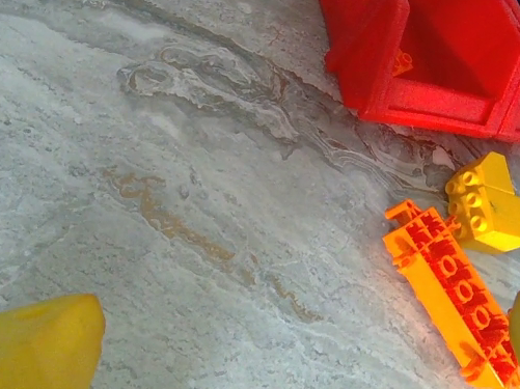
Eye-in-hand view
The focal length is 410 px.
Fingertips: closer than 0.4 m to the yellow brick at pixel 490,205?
Yes
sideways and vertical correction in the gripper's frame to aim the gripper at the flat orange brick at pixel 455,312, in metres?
Shift 0.080 m to the right and 0.092 m down.
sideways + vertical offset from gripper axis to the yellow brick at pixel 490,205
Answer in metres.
To center the yellow brick at pixel 490,205 on the tool axis, the gripper moves 0.117 m to the right and 0.062 m down.
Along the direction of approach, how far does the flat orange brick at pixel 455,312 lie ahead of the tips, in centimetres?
That'd be 9.1 cm.
